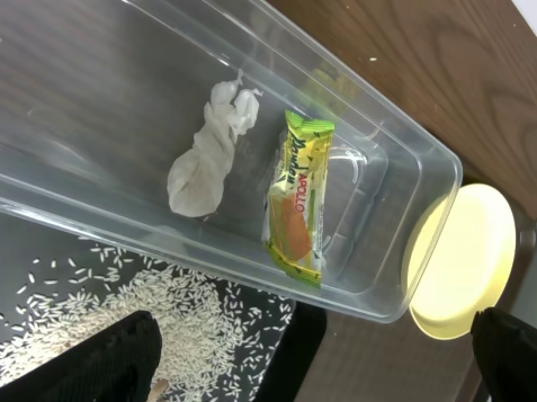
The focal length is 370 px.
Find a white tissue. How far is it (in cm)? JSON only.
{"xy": [202, 167], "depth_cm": 24.7}
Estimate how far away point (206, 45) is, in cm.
26.1
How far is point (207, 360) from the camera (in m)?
0.30
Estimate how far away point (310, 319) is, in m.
0.34
